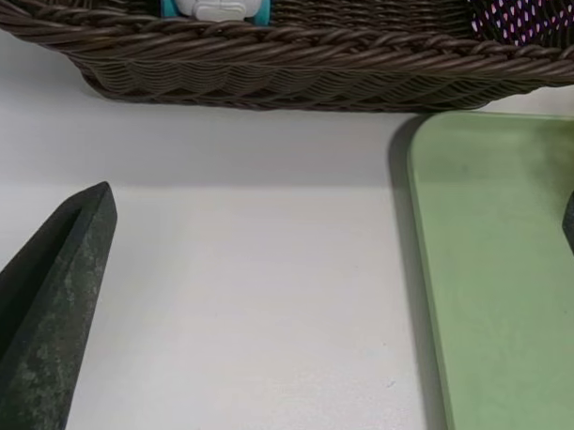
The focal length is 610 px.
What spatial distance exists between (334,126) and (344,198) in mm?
45

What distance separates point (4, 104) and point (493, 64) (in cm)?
24.2

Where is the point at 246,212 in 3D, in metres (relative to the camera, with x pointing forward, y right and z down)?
(0.316, -0.021, -0.001)

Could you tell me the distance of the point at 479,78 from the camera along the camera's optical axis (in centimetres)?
26.2

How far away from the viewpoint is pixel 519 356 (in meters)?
0.31

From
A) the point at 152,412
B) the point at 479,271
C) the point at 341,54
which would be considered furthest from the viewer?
the point at 479,271

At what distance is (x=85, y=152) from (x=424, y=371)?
205 millimetres

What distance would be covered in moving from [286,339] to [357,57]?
0.14m

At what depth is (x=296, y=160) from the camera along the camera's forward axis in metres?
0.33

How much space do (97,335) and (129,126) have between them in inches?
4.42

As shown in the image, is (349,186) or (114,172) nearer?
(114,172)

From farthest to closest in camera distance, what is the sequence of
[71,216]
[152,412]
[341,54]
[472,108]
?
1. [472,108]
2. [152,412]
3. [341,54]
4. [71,216]

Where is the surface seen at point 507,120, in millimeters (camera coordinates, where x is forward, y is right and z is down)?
(356, 130, -55)

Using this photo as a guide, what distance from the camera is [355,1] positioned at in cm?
37.2

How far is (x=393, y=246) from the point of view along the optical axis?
0.32 m

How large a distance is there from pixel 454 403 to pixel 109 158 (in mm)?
212

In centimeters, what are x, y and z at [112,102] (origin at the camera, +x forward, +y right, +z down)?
(32.7, -9.4, -6.0)

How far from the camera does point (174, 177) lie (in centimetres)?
31.7

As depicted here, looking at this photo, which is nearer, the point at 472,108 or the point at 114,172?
the point at 114,172

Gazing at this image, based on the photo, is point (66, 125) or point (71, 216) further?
point (66, 125)

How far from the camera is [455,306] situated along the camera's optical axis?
1.031 feet

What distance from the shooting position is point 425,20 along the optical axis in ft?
1.23

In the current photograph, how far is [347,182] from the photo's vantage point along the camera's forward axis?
13.17 inches
